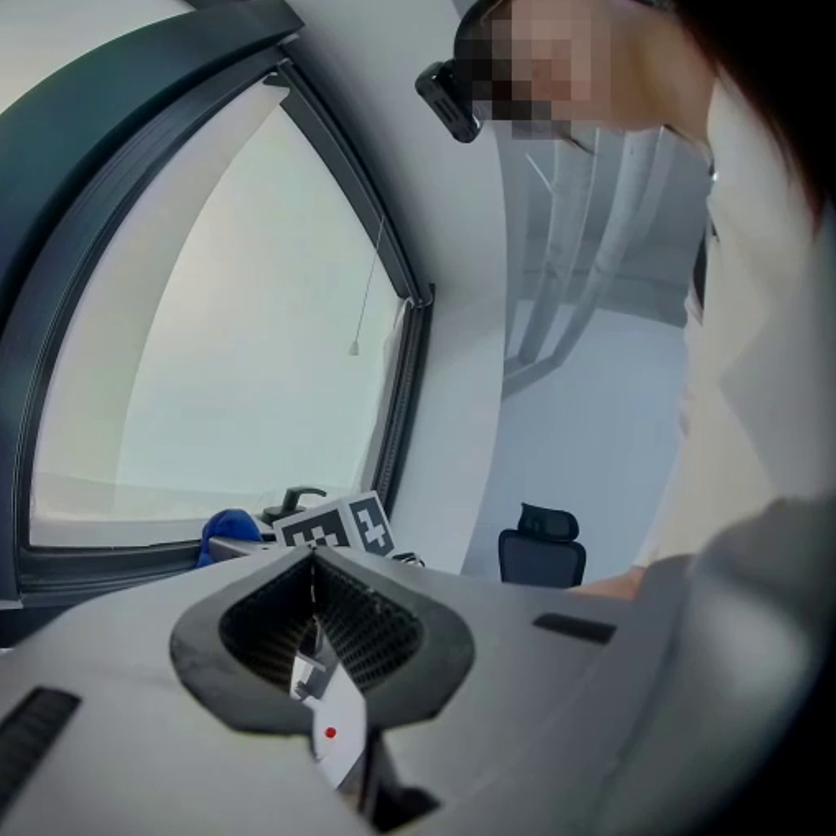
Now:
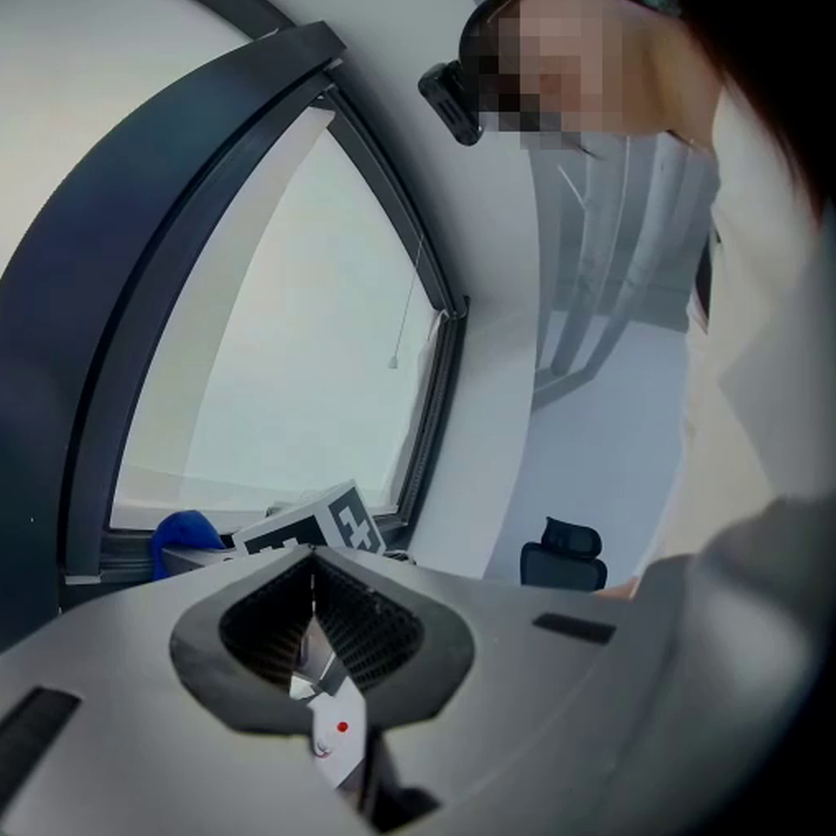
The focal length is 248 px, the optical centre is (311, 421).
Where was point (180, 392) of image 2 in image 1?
[104, 387]
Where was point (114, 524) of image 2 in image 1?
[35, 541]
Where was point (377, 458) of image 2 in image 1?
[344, 453]
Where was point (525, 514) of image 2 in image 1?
[498, 500]
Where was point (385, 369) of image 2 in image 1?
[345, 356]
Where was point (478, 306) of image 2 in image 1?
[444, 294]
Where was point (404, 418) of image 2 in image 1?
[370, 411]
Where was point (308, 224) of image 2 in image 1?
[256, 202]
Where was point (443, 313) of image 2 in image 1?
[408, 301]
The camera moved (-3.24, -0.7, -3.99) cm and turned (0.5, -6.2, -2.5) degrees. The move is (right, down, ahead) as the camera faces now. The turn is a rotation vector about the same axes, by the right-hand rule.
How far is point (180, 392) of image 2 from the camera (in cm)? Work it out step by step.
Same point in image 1: (104, 387)
Lens distortion: too large to triangulate
Estimated depth ≈ 27.5 cm
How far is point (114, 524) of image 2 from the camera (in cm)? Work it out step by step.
Same point in image 1: (35, 541)
Lens distortion: too large to triangulate
Estimated depth ≈ 20.1 cm
